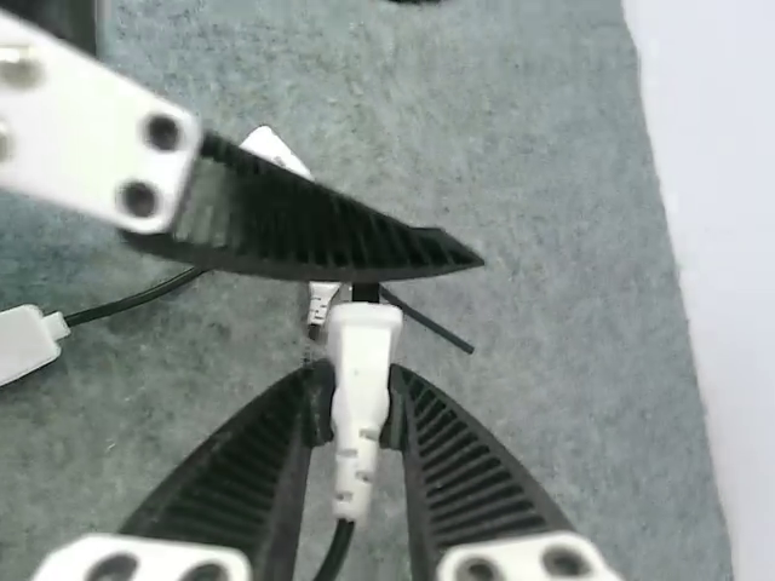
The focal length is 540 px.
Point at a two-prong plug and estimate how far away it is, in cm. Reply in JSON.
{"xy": [360, 363], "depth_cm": 12.5}
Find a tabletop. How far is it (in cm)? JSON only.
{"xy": [545, 183], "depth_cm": 41.7}
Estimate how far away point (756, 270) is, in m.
0.43
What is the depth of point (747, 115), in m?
0.42
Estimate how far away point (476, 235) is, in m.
0.38
